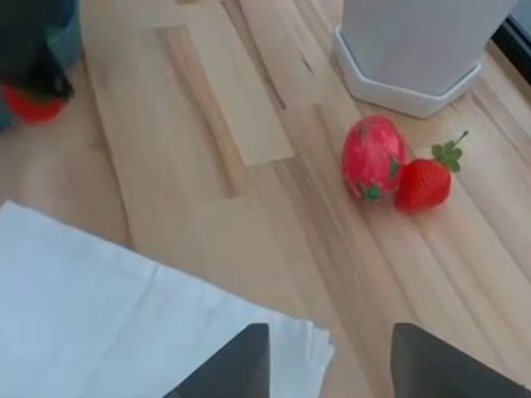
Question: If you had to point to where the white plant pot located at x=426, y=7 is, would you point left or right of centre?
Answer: right

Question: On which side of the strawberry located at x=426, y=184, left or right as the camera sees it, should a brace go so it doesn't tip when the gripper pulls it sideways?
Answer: left

